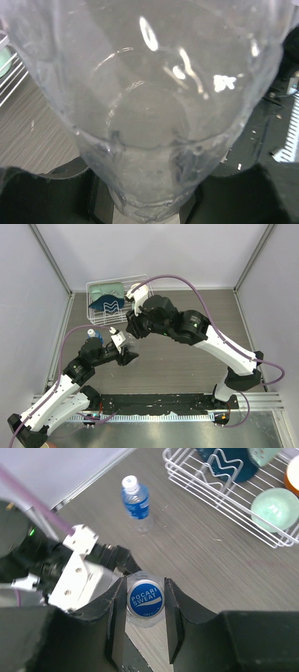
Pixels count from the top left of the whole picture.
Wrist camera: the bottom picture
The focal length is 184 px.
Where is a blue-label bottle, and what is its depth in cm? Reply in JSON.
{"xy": [137, 500], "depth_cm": 39.6}
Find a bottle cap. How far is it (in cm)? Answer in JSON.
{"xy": [145, 597], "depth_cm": 13.3}
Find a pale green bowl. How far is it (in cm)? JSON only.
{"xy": [275, 507], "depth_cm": 46.8}
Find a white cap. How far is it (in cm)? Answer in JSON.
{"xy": [130, 482], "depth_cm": 37.0}
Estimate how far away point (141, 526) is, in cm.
51.9
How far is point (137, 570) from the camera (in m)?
0.254
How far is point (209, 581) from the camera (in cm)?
50.9
